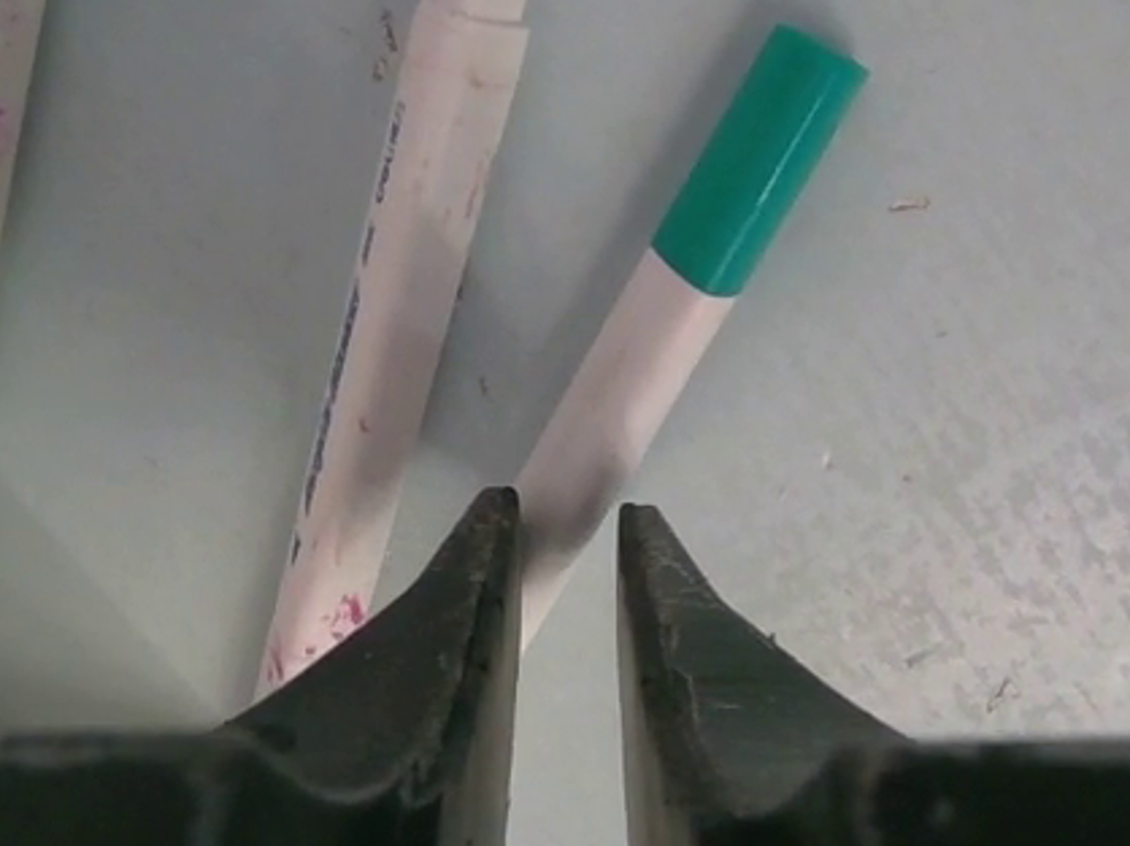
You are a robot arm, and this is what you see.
Is the teal cap at x=777, y=128 too wide for gripper fingers that max out at 1 inch?
Answer: Nope
To be horizontally centred in the wrist-camera photo, does the teal cap at x=777, y=128 need to move right or left?
Answer: left
